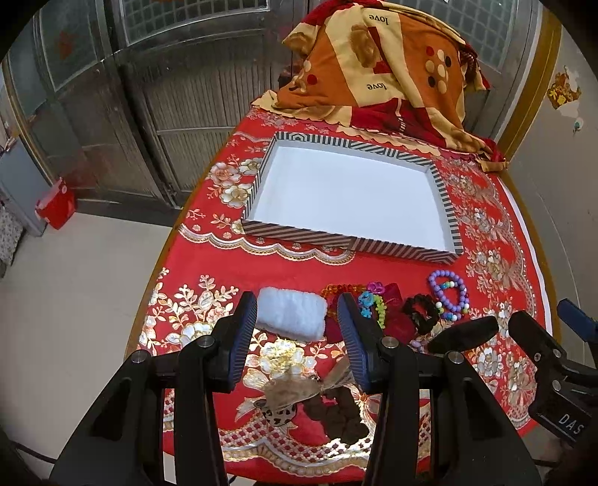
> How far away from the viewer does point (221, 396) sit? In centimeters, please.
It's roughly 21.3 cm from the lens.
> Say the depth of point (156, 233). In centimeters, please.
Maybe 129.7 cm.
> For this image, determine the depth of point (353, 100). In centimeters, please.
About 51.2 cm.
> Checking: how far is point (211, 221) from point (353, 100)? In centimeters, please.
I'd say 47.9 cm.
> How distant is point (156, 233) from point (445, 114)? In centimeters, please.
They're about 160.0 cm apart.
